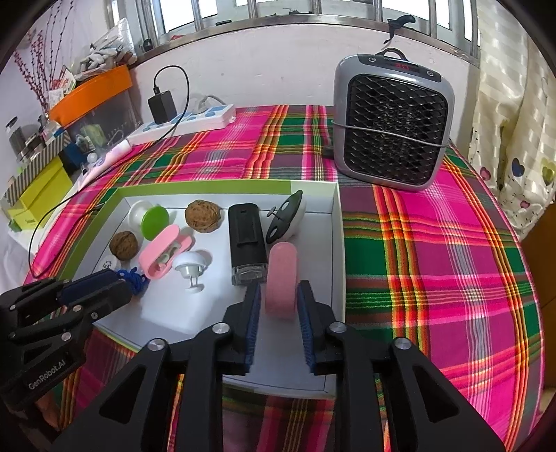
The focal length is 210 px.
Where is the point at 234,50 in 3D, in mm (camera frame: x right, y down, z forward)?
(-98, -417, 351)

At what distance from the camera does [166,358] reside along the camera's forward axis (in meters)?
0.060

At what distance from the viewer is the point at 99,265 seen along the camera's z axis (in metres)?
0.167

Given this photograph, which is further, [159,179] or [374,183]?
[159,179]

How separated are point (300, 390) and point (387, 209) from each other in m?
0.166

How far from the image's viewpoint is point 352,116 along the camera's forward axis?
0.158 m

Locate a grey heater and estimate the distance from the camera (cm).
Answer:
[393,125], 14.7 cm

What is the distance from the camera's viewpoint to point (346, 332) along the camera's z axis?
0.244ft

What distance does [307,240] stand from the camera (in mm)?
167

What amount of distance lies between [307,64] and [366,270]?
453 millimetres

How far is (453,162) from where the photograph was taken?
0.239 m

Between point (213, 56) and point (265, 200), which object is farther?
point (213, 56)

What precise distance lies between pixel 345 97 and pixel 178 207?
191 mm

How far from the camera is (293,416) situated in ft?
0.293

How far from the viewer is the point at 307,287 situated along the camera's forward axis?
10.9 cm

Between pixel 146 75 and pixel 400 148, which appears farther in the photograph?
pixel 146 75

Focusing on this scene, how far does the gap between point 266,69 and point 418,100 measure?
398 millimetres

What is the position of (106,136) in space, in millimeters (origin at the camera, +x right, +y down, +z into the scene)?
(-444, -254, 384)
